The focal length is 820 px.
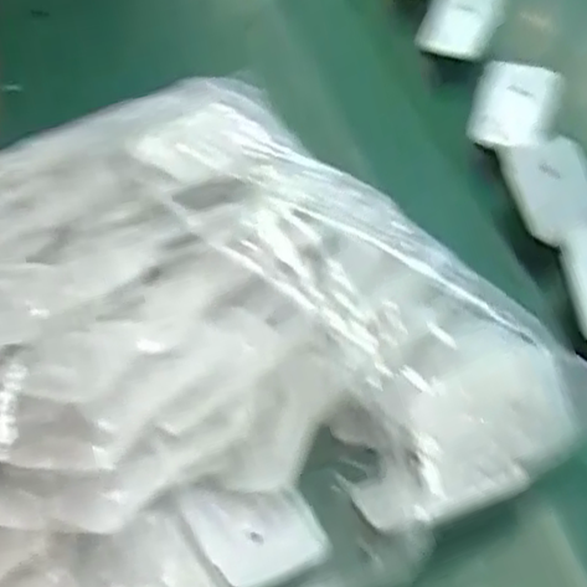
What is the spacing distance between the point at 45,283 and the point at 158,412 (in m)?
0.09

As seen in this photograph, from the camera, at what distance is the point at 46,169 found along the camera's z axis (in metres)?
0.45

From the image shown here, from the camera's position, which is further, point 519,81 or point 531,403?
point 519,81

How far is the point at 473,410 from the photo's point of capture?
13.73 inches

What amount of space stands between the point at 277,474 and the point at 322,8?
50.0 cm

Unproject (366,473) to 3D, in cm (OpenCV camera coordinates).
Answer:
(3.3, 8.2, 36.8)

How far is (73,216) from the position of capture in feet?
1.38

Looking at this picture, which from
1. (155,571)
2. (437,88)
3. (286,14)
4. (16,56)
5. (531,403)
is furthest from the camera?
(16,56)

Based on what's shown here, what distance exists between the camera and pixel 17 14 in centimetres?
120.2

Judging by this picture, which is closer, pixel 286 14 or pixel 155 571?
pixel 155 571

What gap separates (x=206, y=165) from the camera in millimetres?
414

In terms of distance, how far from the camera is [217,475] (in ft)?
1.18

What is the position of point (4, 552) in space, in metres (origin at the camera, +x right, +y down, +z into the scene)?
(-0.118, 0.106, 0.335)

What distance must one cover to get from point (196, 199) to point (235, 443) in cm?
12.3

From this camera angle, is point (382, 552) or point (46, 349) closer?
point (382, 552)

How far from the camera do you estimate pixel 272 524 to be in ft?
1.14

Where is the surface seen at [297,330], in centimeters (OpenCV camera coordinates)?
(0.2, 1.8, 38.9)

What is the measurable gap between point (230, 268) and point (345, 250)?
5.4 cm

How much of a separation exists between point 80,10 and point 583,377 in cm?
104.0

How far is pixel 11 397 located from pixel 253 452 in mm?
107

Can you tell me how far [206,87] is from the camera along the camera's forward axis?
48.4cm

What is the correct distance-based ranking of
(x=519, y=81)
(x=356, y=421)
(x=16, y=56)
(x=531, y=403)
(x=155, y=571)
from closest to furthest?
(x=155, y=571) < (x=531, y=403) < (x=356, y=421) < (x=519, y=81) < (x=16, y=56)

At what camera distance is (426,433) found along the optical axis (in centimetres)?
34.8
